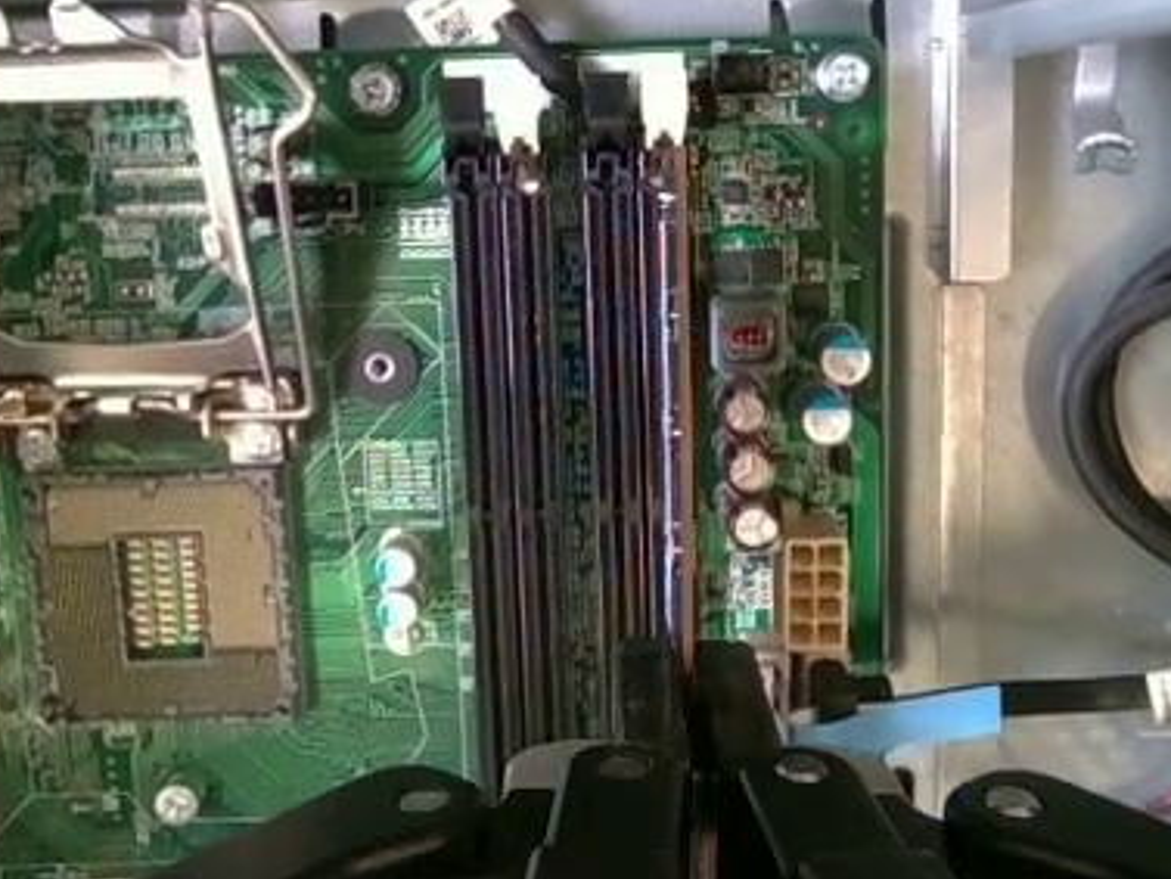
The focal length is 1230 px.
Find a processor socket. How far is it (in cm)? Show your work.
Location: (169, 601)
Edges: (44, 600), (286, 591)
Size in pixels = √((286 − 44)² + (600 − 591)²) = 242 px
True size ≈ 4.0 cm
Distance = focal length × true size / size in pixels = 1230 × 4.0 / 242 = 20.3 cm
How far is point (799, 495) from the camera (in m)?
0.198
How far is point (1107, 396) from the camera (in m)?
0.207
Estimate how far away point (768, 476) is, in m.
0.187
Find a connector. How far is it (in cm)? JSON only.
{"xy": [815, 594], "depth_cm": 19.0}
